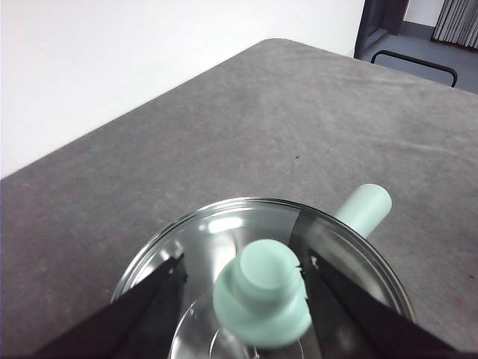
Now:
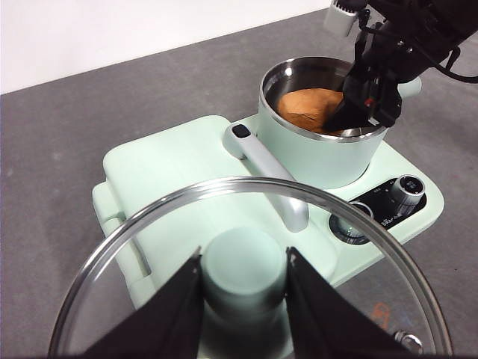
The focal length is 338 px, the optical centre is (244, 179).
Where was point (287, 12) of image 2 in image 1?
[151, 91]
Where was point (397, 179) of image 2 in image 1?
out of view
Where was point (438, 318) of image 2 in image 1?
moved
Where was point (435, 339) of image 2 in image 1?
moved
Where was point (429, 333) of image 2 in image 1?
moved
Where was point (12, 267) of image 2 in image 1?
out of view
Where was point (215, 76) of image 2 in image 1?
[56, 226]
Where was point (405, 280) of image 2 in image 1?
moved
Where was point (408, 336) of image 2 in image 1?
moved
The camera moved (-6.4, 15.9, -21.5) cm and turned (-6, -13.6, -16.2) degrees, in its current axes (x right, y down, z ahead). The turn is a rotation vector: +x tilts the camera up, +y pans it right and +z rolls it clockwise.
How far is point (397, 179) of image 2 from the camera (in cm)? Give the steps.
Match in image 1: out of view, so can't triangulate
Estimated depth: about 40.6 cm
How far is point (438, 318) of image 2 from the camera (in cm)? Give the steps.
Match in image 1: it moved, so can't triangulate
Estimated depth: about 13.4 cm
